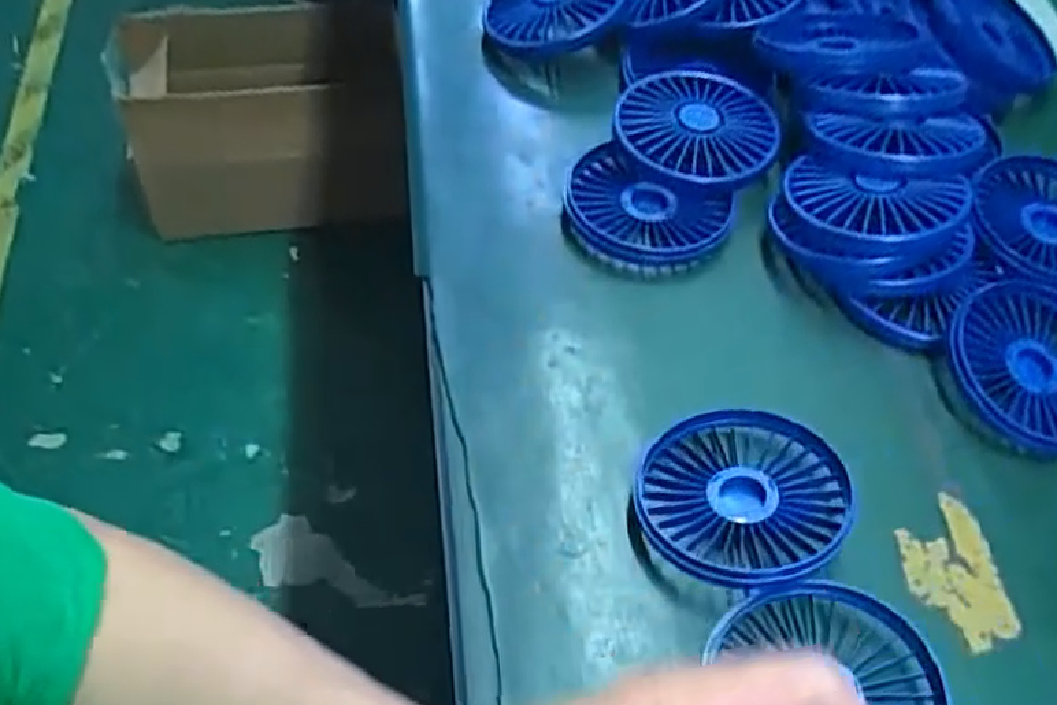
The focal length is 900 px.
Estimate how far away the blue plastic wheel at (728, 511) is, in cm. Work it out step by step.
Edge pixels: (631, 499), (853, 499)
True size ≈ 9.3 cm
Apparent size = 853 - 631 = 222 px
Distance = focal length × true size / apparent size = 900 × 9.3 / 222 = 37.7 cm
